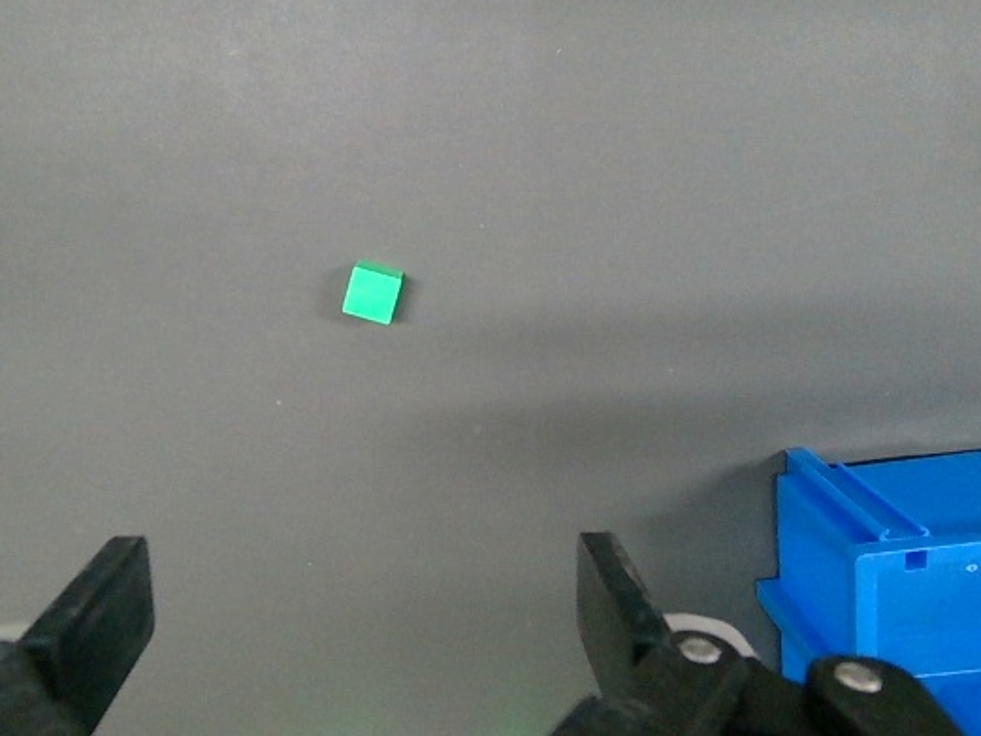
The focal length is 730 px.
From where this photo was taken, how far away is the green cube? -> 52.9 cm
Is the green cube higher or lower than the gripper's aim point in the wrist camera, and by what distance? -> 4.6 cm up
